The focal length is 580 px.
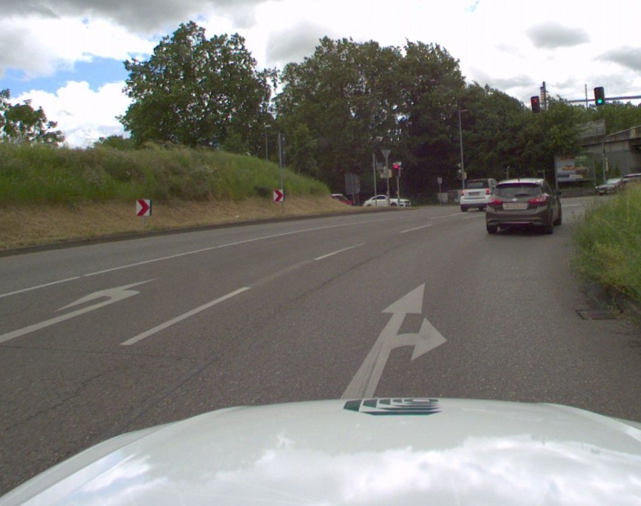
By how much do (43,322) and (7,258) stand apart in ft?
23.8

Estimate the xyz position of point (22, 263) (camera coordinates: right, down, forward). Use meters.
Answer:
(-5.68, 0.14, 12.08)

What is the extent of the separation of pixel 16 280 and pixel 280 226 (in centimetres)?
1198

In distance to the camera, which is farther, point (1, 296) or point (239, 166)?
point (239, 166)

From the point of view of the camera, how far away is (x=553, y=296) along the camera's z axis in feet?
24.6

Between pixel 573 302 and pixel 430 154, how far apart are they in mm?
62958

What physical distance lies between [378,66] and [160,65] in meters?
23.4

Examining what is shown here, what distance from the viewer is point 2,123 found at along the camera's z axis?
4014cm

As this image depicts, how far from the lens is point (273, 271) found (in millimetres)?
10148

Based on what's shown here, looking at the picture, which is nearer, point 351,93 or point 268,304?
point 268,304

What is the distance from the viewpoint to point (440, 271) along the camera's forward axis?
9597 millimetres

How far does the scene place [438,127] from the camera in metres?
62.5

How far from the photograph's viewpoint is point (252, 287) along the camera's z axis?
28.5ft

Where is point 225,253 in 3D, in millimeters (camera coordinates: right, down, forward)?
(-1975, -27, 12884)

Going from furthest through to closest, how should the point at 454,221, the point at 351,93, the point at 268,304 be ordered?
1. the point at 351,93
2. the point at 454,221
3. the point at 268,304

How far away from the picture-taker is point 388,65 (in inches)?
2527

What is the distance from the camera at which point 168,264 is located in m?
11.3

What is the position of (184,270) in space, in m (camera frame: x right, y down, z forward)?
(-2.28, 0.26, 10.47)

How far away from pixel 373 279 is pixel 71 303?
4232mm

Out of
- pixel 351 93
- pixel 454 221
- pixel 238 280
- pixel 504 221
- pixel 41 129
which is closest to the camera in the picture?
pixel 238 280

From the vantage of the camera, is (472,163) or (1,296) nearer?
(1,296)

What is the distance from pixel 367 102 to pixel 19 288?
53406 millimetres

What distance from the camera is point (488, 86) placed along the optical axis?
210 ft
